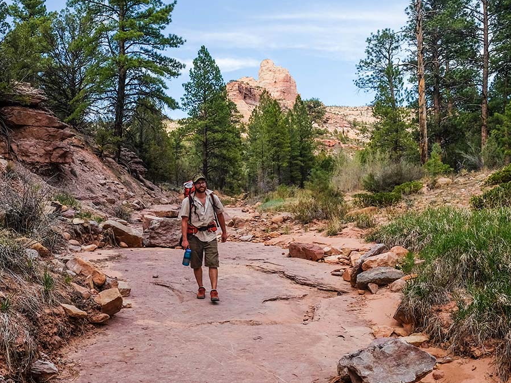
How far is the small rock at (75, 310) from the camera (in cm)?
404.3
